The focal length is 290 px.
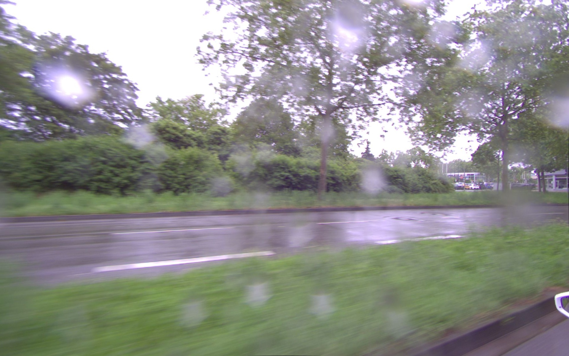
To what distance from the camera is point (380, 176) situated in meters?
30.0

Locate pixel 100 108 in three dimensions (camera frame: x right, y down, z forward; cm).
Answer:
(-1716, -637, 2697)

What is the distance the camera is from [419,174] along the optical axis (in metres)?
35.3

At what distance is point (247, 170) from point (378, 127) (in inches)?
420

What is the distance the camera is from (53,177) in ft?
53.9

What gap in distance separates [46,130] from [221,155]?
14.6 metres

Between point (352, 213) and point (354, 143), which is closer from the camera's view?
point (352, 213)

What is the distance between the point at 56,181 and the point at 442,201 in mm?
22230

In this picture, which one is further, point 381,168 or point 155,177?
point 381,168

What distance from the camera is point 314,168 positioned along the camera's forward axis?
25.6m

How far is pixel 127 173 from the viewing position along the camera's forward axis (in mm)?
17536

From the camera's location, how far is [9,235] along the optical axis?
9.47 metres

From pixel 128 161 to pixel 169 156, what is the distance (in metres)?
2.82

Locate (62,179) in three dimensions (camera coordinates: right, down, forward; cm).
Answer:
(-1310, -7, 1707)

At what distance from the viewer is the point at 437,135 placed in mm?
22559

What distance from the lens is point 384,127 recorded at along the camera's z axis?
17.6 metres

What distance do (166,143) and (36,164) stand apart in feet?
26.3

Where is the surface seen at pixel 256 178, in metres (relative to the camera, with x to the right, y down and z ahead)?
(-2.44, -0.13, 23.56)

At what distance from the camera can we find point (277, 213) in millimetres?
12925

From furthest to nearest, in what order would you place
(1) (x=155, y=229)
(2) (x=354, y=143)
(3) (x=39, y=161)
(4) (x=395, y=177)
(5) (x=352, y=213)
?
(4) (x=395, y=177)
(2) (x=354, y=143)
(3) (x=39, y=161)
(5) (x=352, y=213)
(1) (x=155, y=229)

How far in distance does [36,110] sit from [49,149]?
697cm

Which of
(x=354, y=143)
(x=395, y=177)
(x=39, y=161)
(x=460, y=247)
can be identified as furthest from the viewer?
(x=395, y=177)

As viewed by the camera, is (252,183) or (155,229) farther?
(252,183)
